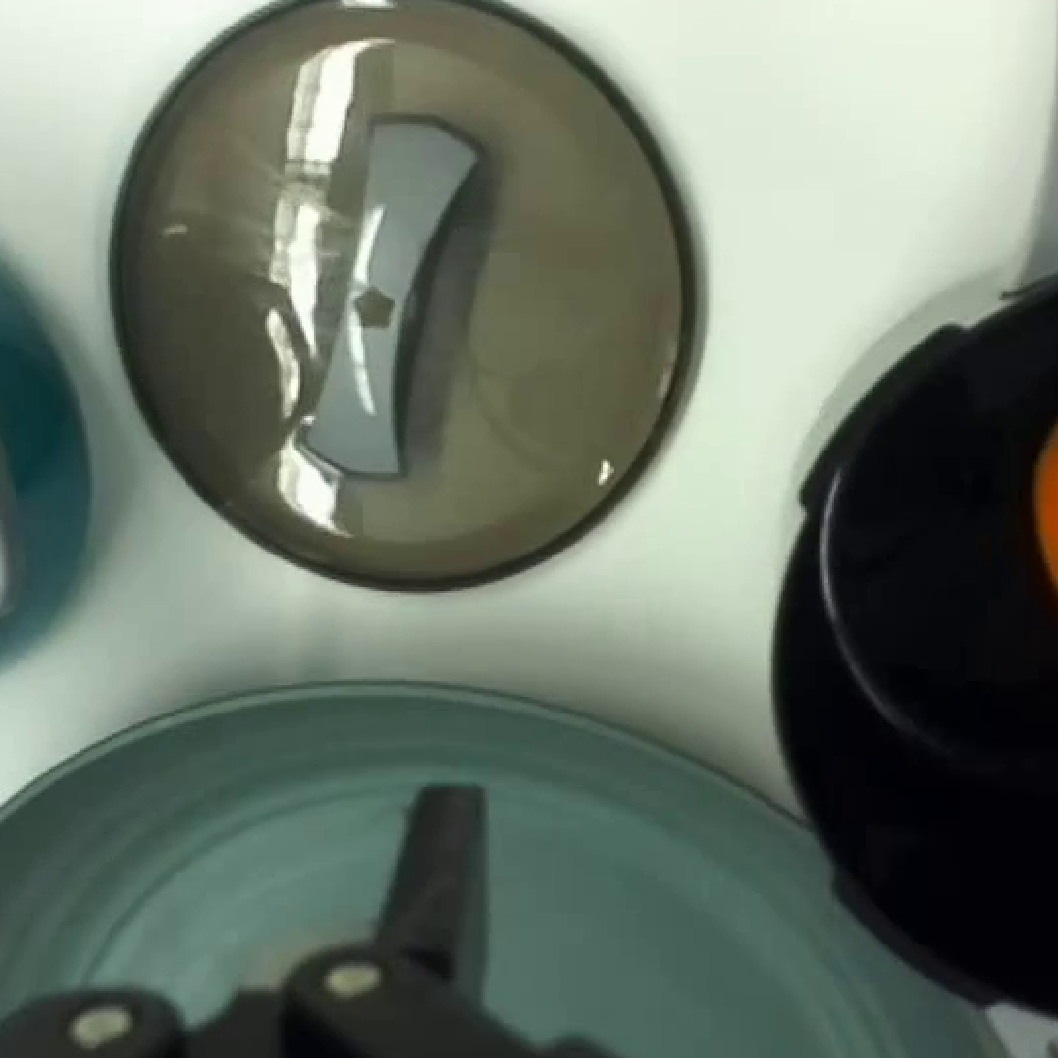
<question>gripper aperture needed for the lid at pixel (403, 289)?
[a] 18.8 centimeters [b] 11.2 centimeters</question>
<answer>b</answer>
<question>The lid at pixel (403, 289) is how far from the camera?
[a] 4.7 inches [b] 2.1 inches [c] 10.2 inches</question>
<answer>c</answer>
